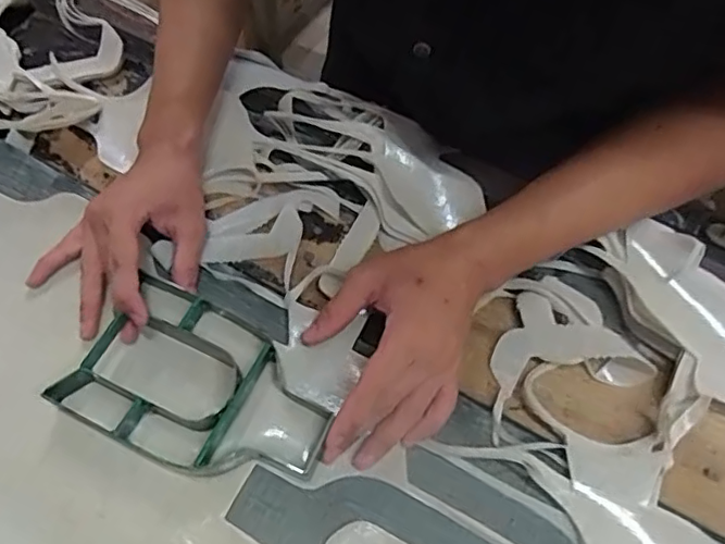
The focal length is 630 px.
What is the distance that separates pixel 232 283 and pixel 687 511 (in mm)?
349

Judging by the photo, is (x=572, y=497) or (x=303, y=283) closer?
(x=572, y=497)

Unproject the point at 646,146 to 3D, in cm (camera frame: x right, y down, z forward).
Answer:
(18.1, -8.0, 41.5)

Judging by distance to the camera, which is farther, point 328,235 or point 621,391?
point 328,235

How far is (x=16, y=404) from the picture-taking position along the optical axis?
0.433 m

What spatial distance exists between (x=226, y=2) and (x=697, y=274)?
40.8cm

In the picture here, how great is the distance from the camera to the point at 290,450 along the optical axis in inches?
16.28

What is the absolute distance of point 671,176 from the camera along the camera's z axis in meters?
0.407

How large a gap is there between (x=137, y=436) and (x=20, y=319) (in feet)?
0.471

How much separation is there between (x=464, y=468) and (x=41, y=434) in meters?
0.293

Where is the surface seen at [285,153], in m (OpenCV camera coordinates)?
(-0.067, -0.102, 0.539)

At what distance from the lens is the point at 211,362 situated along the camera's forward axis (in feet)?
1.458

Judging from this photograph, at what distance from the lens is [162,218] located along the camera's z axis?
45.6cm

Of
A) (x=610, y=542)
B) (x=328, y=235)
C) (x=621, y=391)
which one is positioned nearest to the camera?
(x=610, y=542)

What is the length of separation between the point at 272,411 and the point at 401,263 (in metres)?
0.134

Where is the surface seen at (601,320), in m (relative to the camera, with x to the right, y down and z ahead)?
(0.177, 0.036, 0.478)

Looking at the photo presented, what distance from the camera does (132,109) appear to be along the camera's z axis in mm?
557

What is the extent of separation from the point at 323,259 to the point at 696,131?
0.887ft

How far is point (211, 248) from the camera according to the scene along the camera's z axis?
1.643 ft

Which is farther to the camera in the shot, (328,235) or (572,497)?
(328,235)

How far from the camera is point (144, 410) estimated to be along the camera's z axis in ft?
1.337

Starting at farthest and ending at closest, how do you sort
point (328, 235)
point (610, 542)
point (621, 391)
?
point (328, 235) > point (621, 391) > point (610, 542)

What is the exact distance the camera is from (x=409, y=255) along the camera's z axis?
0.440m
